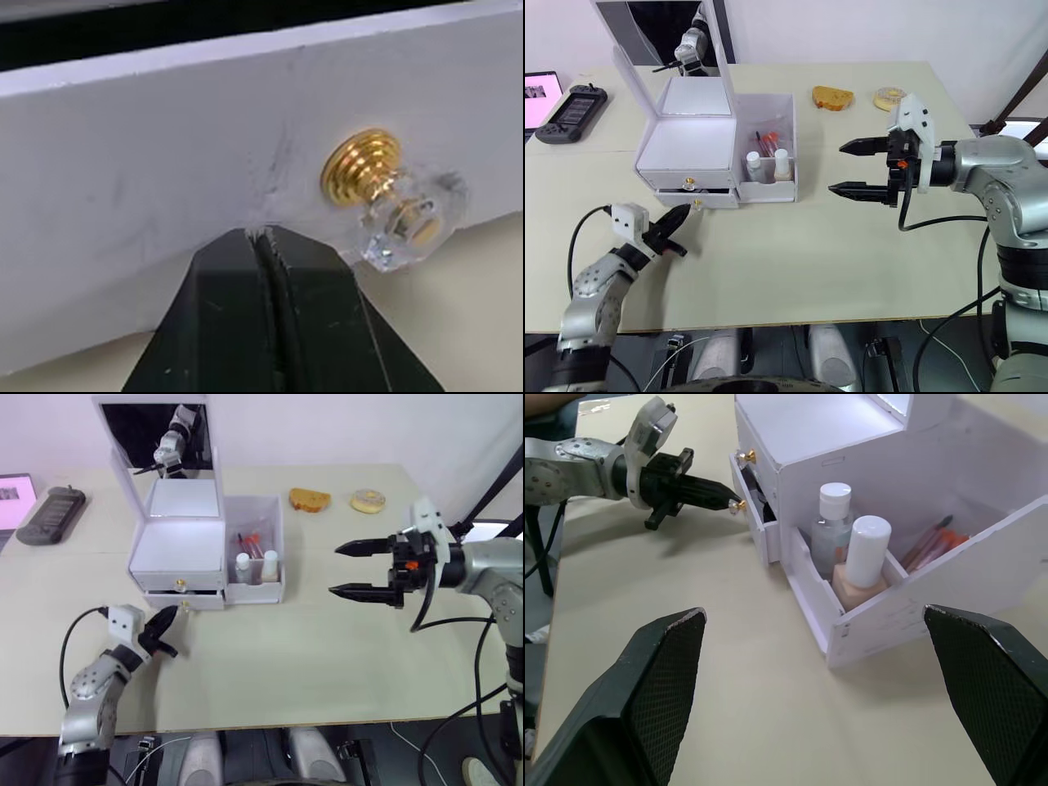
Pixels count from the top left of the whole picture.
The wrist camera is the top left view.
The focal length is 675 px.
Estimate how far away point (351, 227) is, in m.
0.109
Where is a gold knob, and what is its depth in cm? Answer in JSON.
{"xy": [379, 180], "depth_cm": 9.7}
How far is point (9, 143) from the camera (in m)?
0.076
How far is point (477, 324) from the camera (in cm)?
12.7
